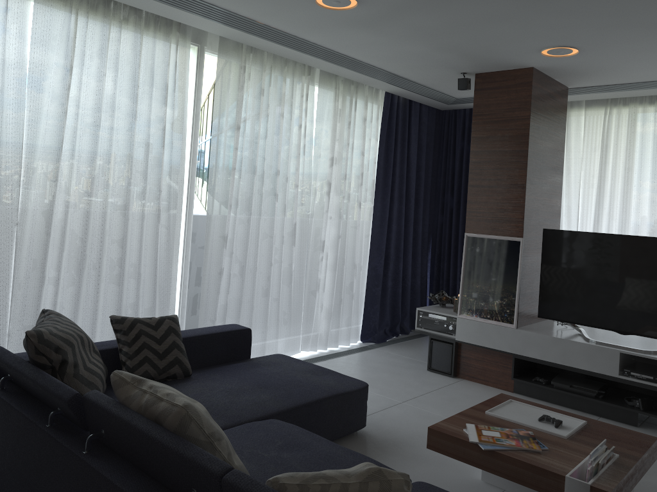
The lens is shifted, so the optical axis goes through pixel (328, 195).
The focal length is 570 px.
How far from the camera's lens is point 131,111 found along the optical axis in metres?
3.76

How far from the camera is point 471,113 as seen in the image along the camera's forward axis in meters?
6.38

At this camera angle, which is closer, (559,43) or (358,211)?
(559,43)

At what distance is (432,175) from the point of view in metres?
6.58

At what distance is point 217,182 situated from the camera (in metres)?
4.33

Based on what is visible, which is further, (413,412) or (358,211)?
(358,211)

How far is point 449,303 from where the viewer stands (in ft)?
16.9

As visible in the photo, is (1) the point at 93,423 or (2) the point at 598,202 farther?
(2) the point at 598,202

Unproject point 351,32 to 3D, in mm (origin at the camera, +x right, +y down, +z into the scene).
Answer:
(157, -1120, 3901)

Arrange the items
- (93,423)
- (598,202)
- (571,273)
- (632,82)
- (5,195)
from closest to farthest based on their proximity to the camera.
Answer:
(93,423) → (5,195) → (571,273) → (632,82) → (598,202)

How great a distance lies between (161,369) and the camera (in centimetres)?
306

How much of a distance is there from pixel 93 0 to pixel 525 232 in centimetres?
350

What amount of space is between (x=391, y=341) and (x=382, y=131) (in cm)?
217

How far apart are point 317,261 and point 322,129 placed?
1191 mm

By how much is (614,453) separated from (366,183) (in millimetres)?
3499

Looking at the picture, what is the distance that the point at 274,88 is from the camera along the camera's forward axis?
4716 millimetres

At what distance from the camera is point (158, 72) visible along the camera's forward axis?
3.95 meters

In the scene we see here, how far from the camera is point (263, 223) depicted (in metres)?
4.69

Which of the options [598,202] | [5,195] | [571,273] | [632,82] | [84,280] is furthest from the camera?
[598,202]

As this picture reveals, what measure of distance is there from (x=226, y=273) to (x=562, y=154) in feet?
10.1

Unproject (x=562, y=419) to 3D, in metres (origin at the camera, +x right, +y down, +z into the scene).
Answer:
(1.19, 1.14, 2.89)

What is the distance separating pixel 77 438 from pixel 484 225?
3.44 meters

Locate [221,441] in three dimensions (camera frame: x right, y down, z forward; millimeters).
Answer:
(-355, 813, 1874)
